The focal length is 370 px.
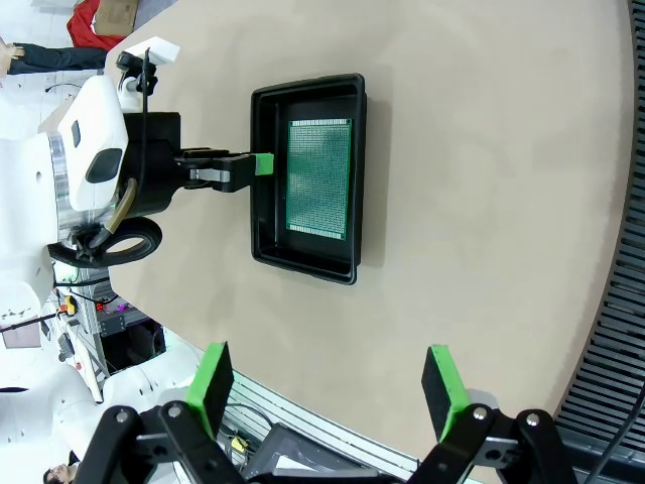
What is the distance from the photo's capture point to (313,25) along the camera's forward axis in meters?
0.33

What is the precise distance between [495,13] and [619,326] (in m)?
0.27

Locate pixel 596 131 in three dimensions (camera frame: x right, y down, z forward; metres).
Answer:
(0.207, -0.091, 0.205)

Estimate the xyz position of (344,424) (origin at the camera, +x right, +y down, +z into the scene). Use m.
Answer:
(0.026, 0.212, 0.408)

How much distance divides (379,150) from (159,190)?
0.20 meters

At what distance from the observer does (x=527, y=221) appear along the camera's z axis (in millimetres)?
254

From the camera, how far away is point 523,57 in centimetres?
22.6

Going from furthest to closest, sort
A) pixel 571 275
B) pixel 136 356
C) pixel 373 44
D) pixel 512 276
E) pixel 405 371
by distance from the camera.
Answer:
1. pixel 136 356
2. pixel 405 371
3. pixel 373 44
4. pixel 512 276
5. pixel 571 275

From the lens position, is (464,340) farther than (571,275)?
Yes

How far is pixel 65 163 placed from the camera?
0.20 meters

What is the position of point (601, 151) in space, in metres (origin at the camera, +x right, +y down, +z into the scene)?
(0.210, -0.076, 0.206)

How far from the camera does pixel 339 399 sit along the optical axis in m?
0.41

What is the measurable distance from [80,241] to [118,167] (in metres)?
0.07

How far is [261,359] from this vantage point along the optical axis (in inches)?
18.83

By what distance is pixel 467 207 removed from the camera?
0.28 meters

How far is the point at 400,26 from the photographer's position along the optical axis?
0.919 ft

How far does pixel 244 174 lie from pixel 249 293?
20.5 centimetres

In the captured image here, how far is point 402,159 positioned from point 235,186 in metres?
0.15

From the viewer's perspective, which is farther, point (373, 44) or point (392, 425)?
point (392, 425)

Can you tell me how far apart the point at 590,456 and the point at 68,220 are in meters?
0.45

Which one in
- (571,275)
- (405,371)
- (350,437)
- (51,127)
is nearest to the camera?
(571,275)

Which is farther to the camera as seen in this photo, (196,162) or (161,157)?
(196,162)

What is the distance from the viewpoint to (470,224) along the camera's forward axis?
0.28 meters
